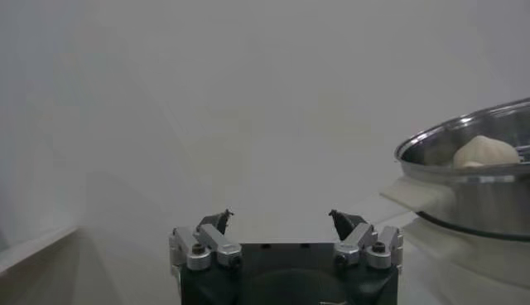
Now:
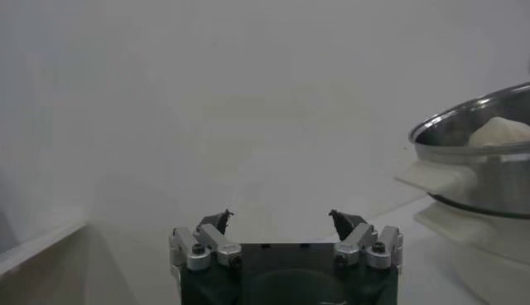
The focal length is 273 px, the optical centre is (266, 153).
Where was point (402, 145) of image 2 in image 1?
[391, 159]
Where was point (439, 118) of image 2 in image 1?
[424, 134]
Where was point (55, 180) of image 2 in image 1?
[47, 183]
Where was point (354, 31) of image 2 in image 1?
[348, 45]
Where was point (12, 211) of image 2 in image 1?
[1, 214]
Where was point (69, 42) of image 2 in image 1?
[66, 48]
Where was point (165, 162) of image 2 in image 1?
[158, 168]
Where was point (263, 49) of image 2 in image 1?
[258, 60]
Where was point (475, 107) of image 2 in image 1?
[459, 125]
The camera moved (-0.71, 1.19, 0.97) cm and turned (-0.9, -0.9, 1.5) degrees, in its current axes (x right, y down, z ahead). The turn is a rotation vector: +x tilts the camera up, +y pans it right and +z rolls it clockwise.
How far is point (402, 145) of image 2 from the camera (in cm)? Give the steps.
Same point in image 1: (391, 159)
Lens distortion: small
With the camera's turn undone = (391, 159) rotated by (0.9, 0.9, -1.5) degrees = (396, 151)
Shift in x = 396 - 402 = -6 px, too small to triangulate
Depth by eye ≈ 65.3 cm
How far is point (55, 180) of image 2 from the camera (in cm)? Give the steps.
Same point in image 1: (47, 183)
Lens distortion: small
With the camera's turn undone = (47, 183) rotated by (0.9, 0.9, -1.5) degrees = (55, 184)
Shift in y = 184 - 180 = 4 px, too small to triangulate
Depth by eye ≈ 61.6 cm
